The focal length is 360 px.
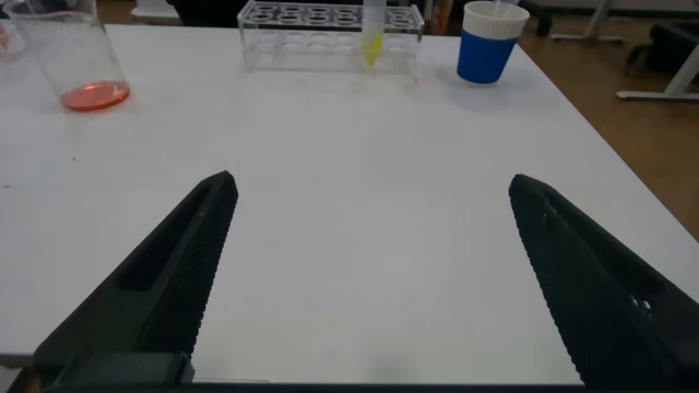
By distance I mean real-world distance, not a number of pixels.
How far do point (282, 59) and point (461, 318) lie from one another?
0.439 metres

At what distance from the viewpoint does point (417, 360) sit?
21.9 cm

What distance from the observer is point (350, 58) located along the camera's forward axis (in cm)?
52.2

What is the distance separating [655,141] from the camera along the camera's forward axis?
171.7 cm

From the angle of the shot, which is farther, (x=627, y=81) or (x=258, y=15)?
(x=627, y=81)

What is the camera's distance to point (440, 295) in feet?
0.830

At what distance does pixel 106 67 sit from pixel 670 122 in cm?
245.3

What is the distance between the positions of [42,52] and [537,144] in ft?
1.744

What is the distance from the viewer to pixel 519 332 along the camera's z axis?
235mm

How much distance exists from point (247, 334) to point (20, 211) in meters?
0.235

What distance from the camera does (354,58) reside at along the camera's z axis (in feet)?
1.702

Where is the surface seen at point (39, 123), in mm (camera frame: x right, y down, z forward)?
(-342, -85, 390)

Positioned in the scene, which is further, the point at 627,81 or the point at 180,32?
the point at 627,81

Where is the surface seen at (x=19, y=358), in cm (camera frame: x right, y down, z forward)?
(-20.0, 9.7, 21.5)

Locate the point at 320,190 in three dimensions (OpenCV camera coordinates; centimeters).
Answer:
(-2.4, -0.9, 32.7)

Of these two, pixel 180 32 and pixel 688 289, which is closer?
pixel 688 289

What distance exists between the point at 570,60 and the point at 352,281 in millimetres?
2800

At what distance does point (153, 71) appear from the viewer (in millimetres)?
491

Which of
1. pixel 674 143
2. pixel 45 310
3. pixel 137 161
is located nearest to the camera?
pixel 45 310

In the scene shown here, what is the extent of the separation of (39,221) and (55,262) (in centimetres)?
5.4

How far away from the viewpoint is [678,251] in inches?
11.32

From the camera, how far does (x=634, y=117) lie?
187.3cm

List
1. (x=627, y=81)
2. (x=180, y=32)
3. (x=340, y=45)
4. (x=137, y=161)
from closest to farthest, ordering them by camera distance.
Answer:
(x=137, y=161)
(x=340, y=45)
(x=180, y=32)
(x=627, y=81)
